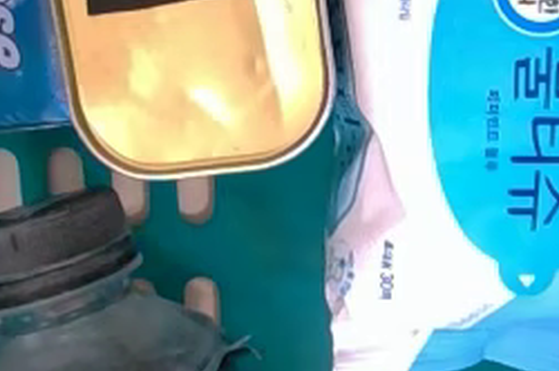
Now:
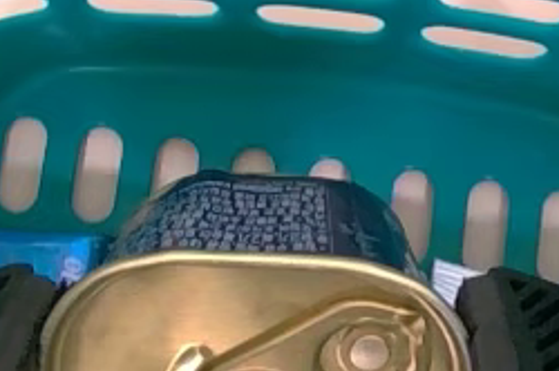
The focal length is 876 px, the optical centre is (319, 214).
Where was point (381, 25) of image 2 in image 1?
out of view
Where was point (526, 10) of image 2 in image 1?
out of view
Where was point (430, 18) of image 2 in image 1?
out of view
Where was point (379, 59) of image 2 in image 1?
out of view
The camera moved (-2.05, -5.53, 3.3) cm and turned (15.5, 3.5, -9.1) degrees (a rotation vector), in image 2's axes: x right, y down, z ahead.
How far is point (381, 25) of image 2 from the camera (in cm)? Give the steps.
Match in image 1: out of view, so can't triangulate
Depth by eye ~ 17.9 cm
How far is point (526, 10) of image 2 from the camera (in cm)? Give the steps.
Match in image 1: out of view, so can't triangulate
Depth by eye ~ 16.4 cm
